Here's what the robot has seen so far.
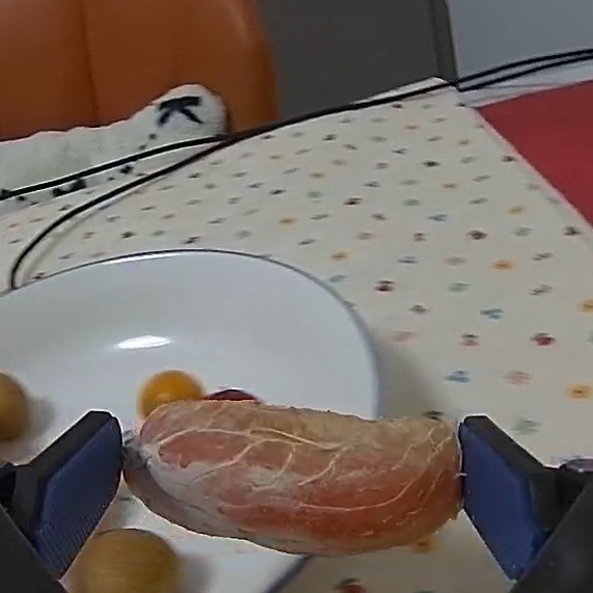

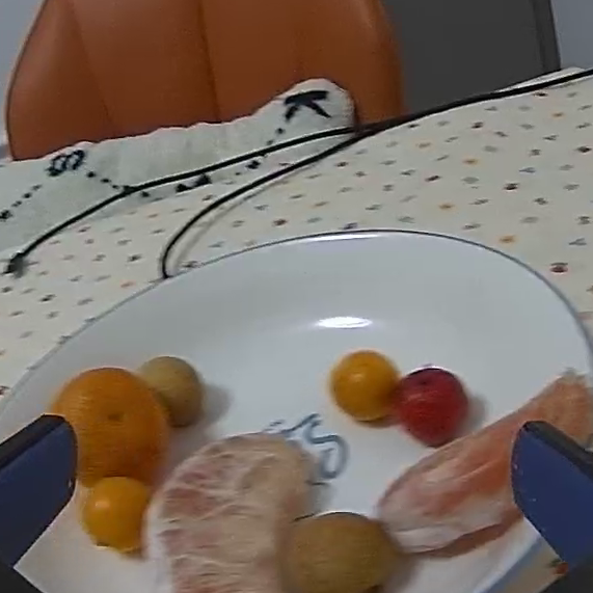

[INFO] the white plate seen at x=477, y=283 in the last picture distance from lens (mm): 267
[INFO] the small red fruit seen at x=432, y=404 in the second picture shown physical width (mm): 25
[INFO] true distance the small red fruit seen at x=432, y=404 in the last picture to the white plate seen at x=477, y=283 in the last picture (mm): 53
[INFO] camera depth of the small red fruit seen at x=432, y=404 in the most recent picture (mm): 235
